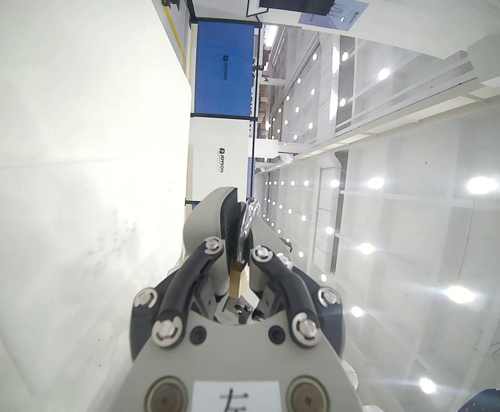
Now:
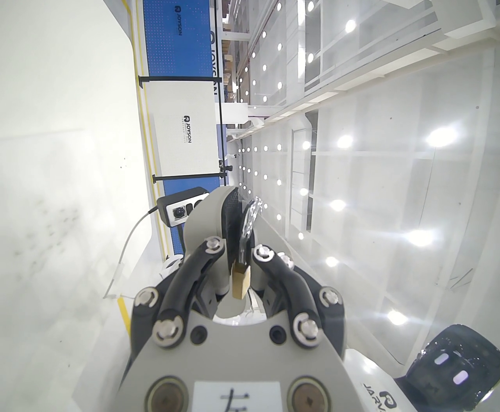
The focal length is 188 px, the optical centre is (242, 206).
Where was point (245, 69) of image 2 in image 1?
[279, 110]
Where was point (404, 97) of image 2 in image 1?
[439, 143]
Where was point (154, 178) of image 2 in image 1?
[186, 202]
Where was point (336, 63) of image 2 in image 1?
[368, 107]
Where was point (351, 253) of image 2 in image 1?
[380, 304]
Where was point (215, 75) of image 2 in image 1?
[251, 114]
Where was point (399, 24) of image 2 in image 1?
[434, 73]
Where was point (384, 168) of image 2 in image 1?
[419, 214]
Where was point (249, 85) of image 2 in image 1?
[281, 124]
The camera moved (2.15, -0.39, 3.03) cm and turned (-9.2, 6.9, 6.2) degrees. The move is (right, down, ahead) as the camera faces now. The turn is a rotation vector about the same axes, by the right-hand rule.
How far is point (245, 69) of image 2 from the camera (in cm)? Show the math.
Match in image 1: (279, 110)
Lens distortion: small
Corrected for the turn = (279, 110) rotated by (9.2, -6.9, -6.2) degrees = (245, 67)
Parallax in y = 67 - 69 = -2 px, too small to triangulate
Depth ≈ 747.1 cm
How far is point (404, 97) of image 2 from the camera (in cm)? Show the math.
Match in image 1: (439, 143)
Lens distortion: too large to triangulate
Depth ≈ 329.3 cm
